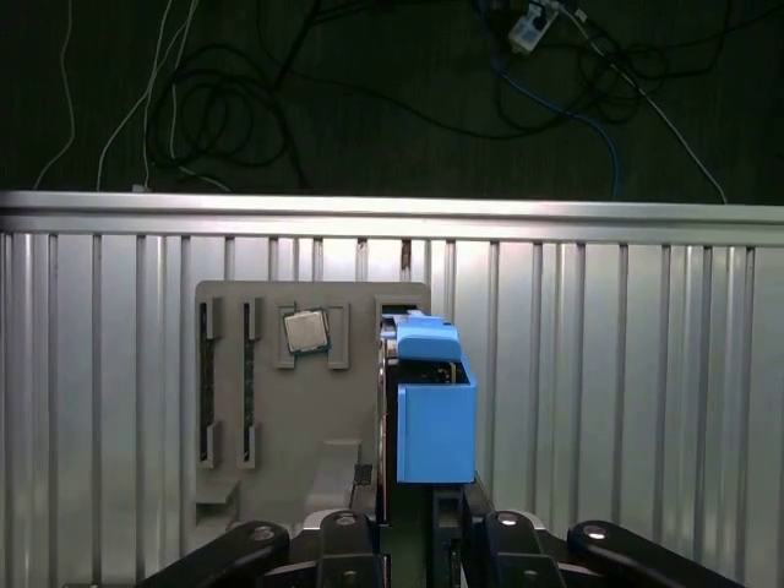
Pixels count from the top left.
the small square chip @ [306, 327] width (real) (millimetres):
37
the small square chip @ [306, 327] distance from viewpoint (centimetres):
42.0
